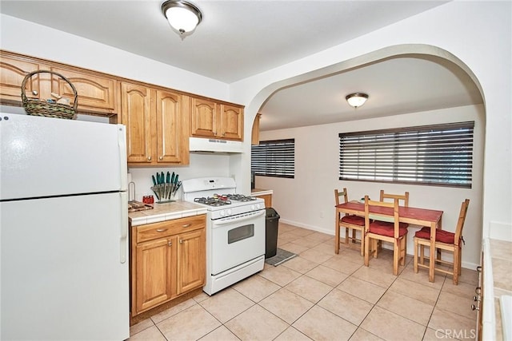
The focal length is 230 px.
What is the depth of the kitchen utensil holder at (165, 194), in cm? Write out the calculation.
Edge pixels: (150, 189), (180, 185)
True size ≈ 35.2 cm
Size in the image = √((180 − 150)² + (189 − 185)²) = 30 px
Depth = focal length × true size ÷ size in the image = 230 × 35.2 ÷ 30 = 269.9 cm
